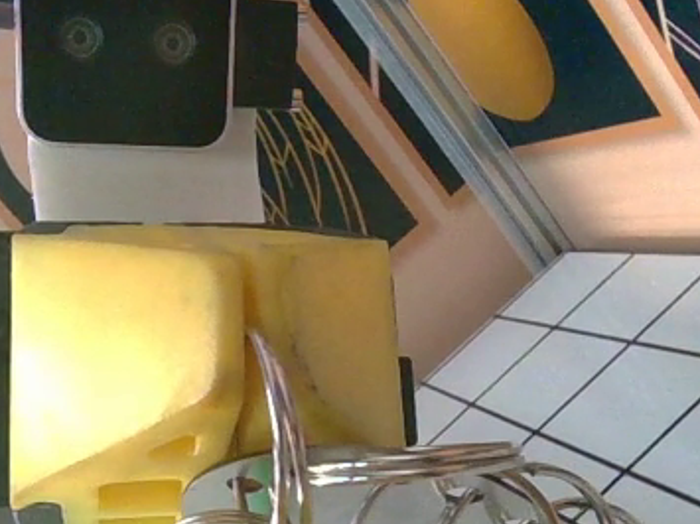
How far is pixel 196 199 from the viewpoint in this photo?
0.531 feet

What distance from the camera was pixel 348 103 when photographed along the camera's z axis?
812mm

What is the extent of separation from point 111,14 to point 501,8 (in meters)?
0.583

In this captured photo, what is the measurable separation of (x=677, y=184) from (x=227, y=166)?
0.569 meters

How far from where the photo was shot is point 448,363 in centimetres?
77.8

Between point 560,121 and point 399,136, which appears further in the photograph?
point 399,136

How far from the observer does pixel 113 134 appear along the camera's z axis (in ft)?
0.501

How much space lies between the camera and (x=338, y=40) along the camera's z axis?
80.6 centimetres

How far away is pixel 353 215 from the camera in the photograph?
81.6cm

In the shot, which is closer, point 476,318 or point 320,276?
point 320,276

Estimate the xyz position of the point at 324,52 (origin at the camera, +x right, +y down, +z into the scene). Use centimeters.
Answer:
(-2.8, -20.7, 80.2)

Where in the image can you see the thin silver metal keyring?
(292,438)

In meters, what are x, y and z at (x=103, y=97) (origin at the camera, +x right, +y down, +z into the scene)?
(-0.048, -0.032, 0.151)

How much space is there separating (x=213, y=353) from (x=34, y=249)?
30mm

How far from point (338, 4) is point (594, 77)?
0.901 feet

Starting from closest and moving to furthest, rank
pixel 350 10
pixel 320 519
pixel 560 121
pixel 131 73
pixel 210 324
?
pixel 210 324 → pixel 320 519 → pixel 131 73 → pixel 560 121 → pixel 350 10

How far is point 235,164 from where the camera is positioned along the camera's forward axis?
6.59 inches

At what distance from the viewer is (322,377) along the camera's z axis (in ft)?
0.273
